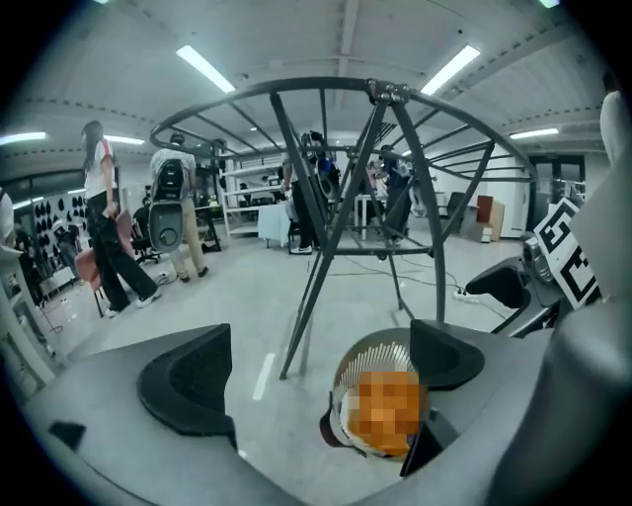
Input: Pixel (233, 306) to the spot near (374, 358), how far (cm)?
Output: 94.3 cm
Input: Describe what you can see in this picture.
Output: A fisheye view past dark gripper jaws shows a bright indoor workspace with a dark round-topped frame, a rounded container with a pixelated orange patch between the jaws, and several people, shelves and tables in the background.
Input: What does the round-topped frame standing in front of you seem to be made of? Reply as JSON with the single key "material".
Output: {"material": "metal"}
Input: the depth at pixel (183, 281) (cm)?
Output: 122.6 cm
